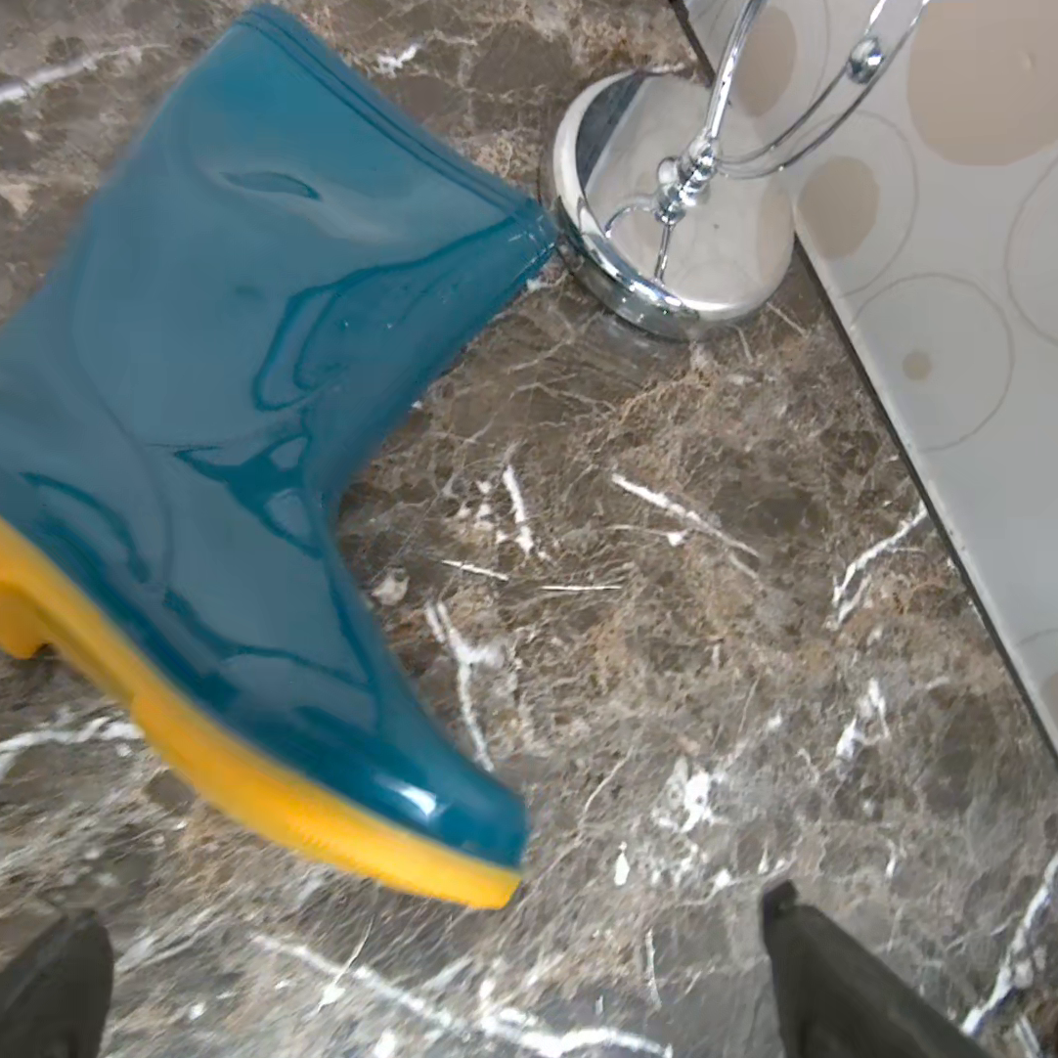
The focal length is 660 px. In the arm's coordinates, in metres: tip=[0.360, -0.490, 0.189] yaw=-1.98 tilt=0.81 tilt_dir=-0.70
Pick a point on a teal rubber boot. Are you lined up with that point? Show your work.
Teal rubber boot: pixel (101, 482)
Going straight down, the gripper lands at: (346, 875)
Error right in the image ≈ -0.077 m
Error up in the image ≈ 0.106 m
Image right, in the arm's axes = (cos(yaw), sin(yaw)) = (cos(-1.98), sin(-1.98)) = (-0.398, -0.917)
Image up, in the arm's axes = (-sin(yaw), cos(yaw)) = (0.917, -0.398)
Move = error right × image right + error up × image up = -0.077 × (-0.398, -0.917) + 0.106 × (0.917, -0.398) = (0.128, 0.028) m
Target = tip + move = (0.360, -0.490) + (0.128, 0.028) = (0.488, -0.462) m
Length of the move = √(0.128² + 0.028²) = 0.131 m
Lined up (within 0.02 m)? 0.131 ≥ 0.02, so no
